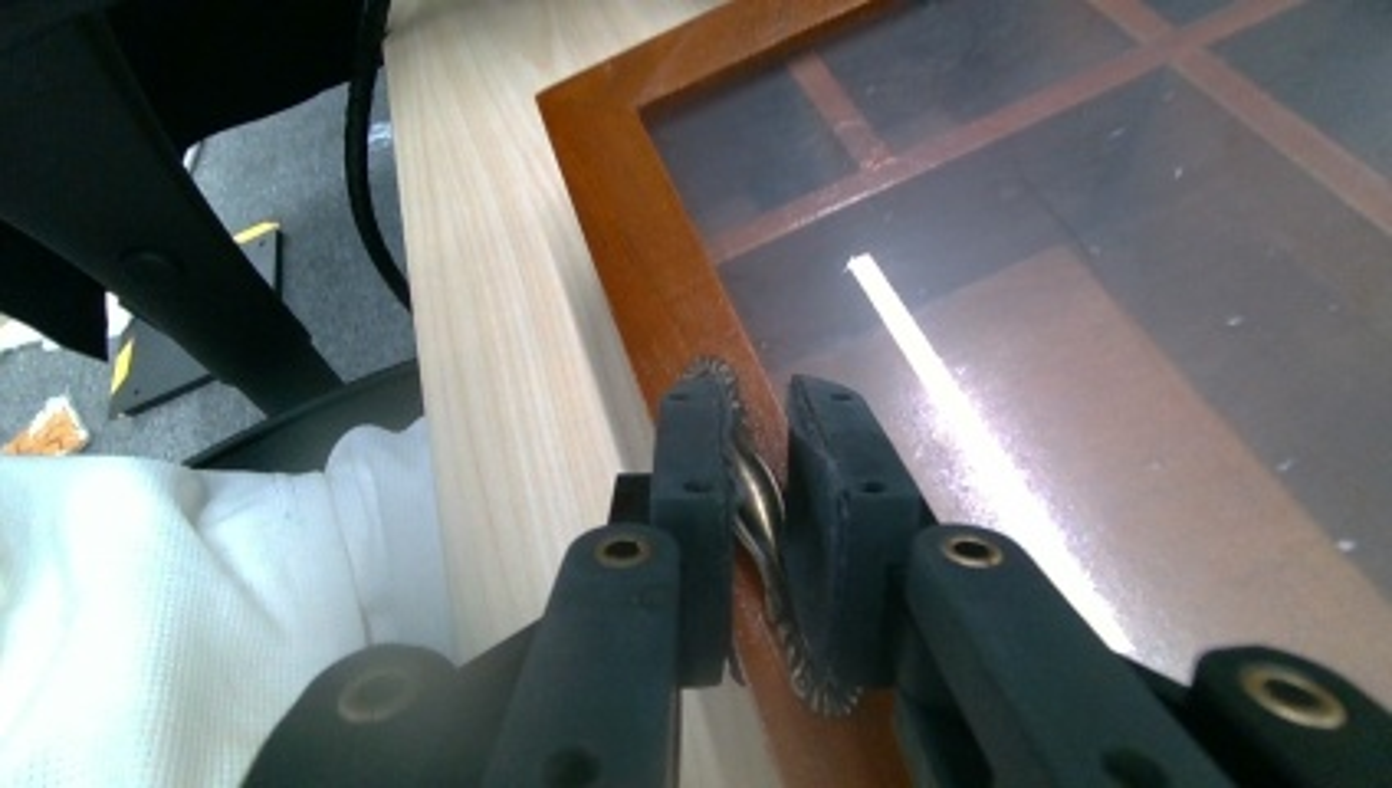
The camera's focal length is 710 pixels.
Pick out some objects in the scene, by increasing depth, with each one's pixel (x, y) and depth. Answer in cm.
white cloth: [159, 622], 25.6 cm
black cable: [359, 178], 37.5 cm

